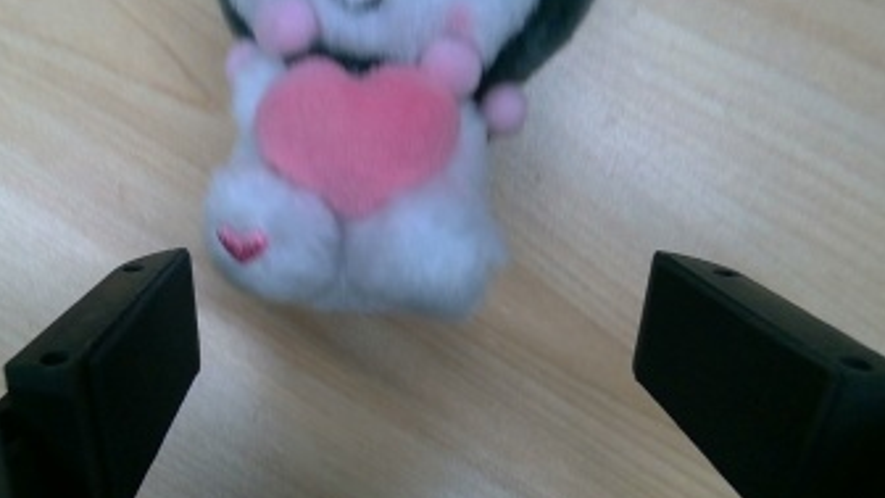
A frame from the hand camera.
**Before I do anything, I need to know how wide the pink heart at column 356, row 130 is. Reply in plain English.**
The pink heart at column 356, row 130: about 21mm.

**how long is the pink heart at column 356, row 130 actually, not in the image
Reply in plain English.**
Roughly 30mm at its longest.

**distance camera the pink heart at column 356, row 130
Reply in plain English.**
85mm from the camera.

